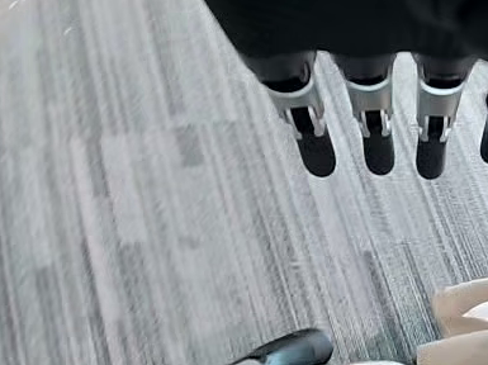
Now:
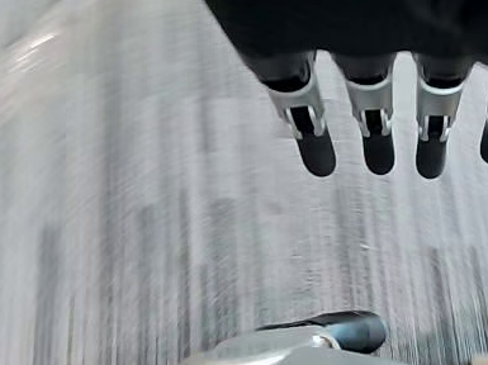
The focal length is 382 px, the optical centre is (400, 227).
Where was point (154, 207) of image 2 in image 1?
[52, 266]
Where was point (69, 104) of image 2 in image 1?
out of view
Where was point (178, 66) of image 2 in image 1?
[52, 110]
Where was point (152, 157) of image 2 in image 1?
[40, 214]
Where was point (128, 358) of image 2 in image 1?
out of view
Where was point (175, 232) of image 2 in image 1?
[81, 290]
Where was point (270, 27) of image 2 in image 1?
on the gripper
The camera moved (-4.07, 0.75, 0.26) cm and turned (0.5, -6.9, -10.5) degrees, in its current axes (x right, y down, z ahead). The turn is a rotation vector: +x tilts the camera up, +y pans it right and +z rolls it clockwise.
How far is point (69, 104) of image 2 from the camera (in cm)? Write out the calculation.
Match in image 1: out of view, so can't triangulate
Estimated depth ≈ 52.9 cm
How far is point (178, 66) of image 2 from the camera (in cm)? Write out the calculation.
Match in image 1: (52, 110)
Lens distortion: small
With the camera's turn undone = (52, 110) rotated by (-0.5, 6.9, 10.5) degrees = (152, 72)
Disparity in x = 152 − 178 = -26 px
Pixels from centre = 152 − 400 = -248 px
Depth = (focal length × move right − pixels from centre × move ahead) / disparity = (382 × (-4.07) − (-248) × 0.26) / (-26) = (-1554.74 − (-64.48)) / (-26) = -1490.26 / (-26) = 57.3 cm
